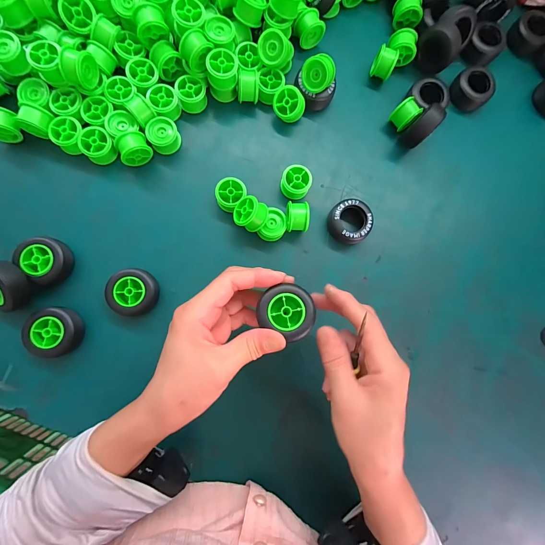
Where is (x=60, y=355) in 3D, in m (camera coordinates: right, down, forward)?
(-0.217, 0.085, 0.288)

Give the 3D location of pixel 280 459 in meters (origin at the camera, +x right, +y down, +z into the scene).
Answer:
(0.008, 0.197, 0.296)

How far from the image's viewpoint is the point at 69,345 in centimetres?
28.6

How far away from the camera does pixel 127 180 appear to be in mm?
330

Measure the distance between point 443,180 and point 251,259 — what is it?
0.863ft

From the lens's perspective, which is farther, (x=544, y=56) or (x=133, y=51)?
(x=544, y=56)

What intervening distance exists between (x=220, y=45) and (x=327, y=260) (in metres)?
0.27

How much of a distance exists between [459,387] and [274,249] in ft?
0.91

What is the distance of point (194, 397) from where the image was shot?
202 mm

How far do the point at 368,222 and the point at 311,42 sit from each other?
23.9 cm

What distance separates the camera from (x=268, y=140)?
347mm

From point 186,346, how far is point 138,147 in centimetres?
22.6

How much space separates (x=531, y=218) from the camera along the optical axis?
1.199 ft

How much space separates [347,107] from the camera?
35.8 cm

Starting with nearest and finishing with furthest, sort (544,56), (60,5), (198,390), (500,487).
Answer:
(198,390), (60,5), (500,487), (544,56)

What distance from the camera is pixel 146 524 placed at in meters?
0.26

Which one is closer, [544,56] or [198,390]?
[198,390]

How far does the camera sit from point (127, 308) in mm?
286

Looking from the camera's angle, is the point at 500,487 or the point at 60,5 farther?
the point at 500,487

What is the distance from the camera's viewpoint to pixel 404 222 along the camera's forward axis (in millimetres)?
344

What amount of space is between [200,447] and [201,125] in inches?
14.42

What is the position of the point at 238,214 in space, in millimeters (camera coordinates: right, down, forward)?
(-37, -62, 300)

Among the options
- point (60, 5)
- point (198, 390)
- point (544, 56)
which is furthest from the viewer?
point (544, 56)
